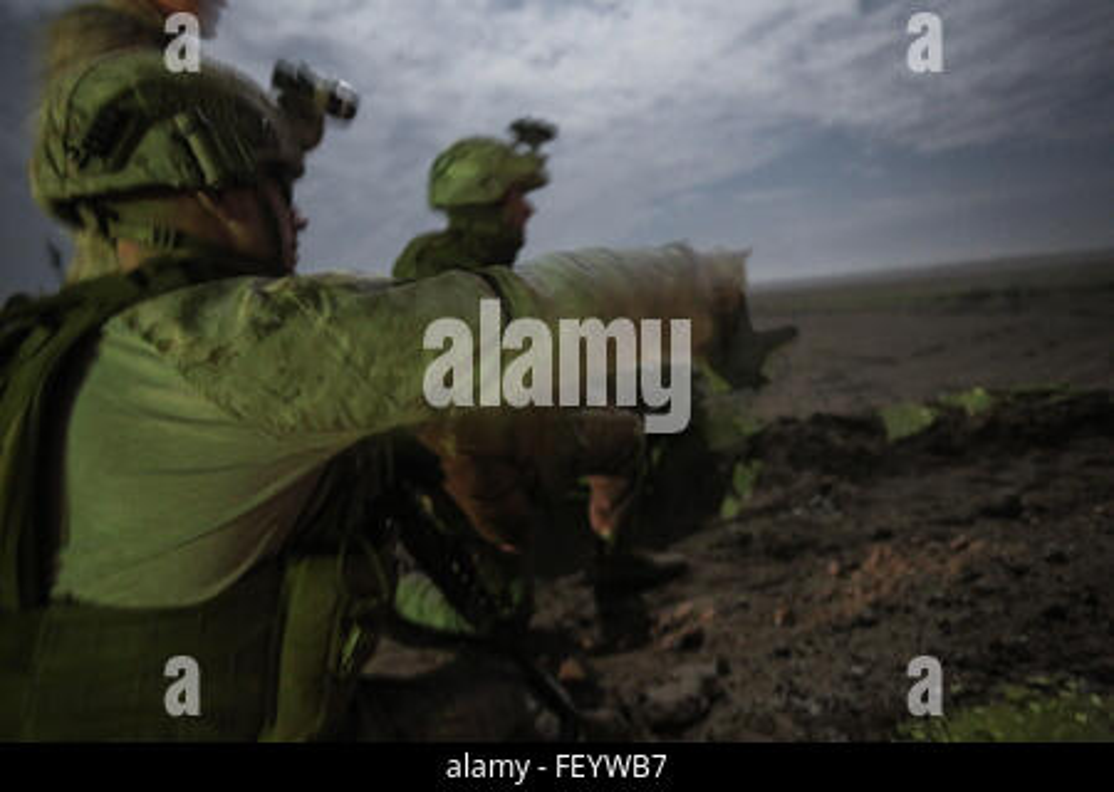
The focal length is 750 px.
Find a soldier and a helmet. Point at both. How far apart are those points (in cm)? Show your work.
Soldier: at (523, 446), depth ≈ 152.1 cm
Helmet: at (154, 132), depth ≈ 81.8 cm
Difference in the image plane ≈ 54.2 cm
Depth difference = 152.1 - 81.8 = 70.3 cm
Straight-line distance = √(difference in the image plane² + depth difference²) = √(54.2² + 70.3²) = 88.8 cm
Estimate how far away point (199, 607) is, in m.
0.852
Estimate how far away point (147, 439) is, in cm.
76.2
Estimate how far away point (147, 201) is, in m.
0.836
